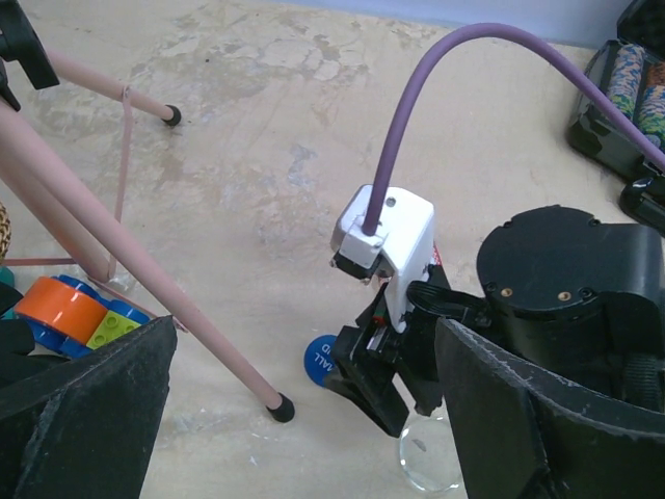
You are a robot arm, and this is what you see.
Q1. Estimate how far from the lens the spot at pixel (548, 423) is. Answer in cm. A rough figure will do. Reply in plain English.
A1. Its depth is about 8 cm.

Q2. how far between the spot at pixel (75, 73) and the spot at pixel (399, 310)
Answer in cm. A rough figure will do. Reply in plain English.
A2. Best guess: 24 cm.

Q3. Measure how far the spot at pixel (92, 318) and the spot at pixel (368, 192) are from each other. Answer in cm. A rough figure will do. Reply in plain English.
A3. Best guess: 24 cm.

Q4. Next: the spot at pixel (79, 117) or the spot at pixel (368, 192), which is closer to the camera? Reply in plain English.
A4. That would be the spot at pixel (368, 192).

